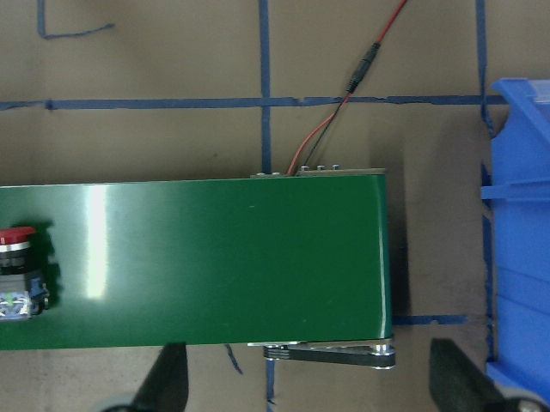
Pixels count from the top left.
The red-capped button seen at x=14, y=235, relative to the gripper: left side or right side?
left
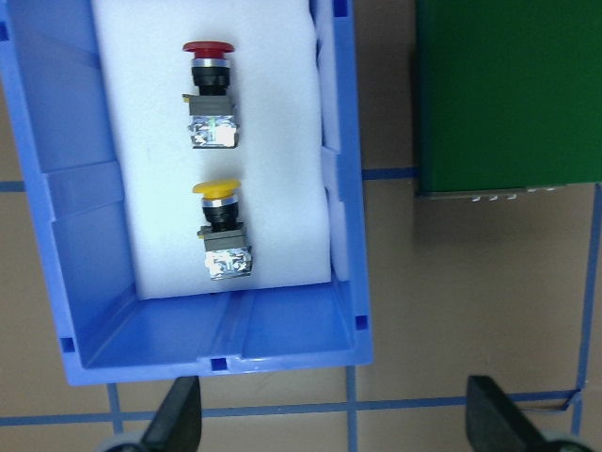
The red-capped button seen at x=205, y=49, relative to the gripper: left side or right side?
left
